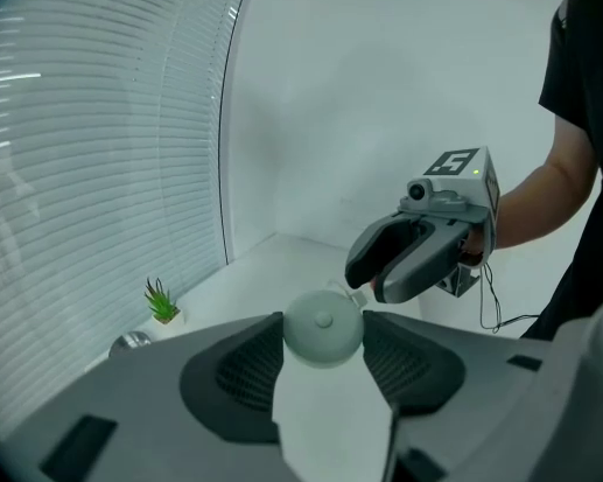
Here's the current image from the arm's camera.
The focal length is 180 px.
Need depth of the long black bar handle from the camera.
I can't find the long black bar handle in this picture.

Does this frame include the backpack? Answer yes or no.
no

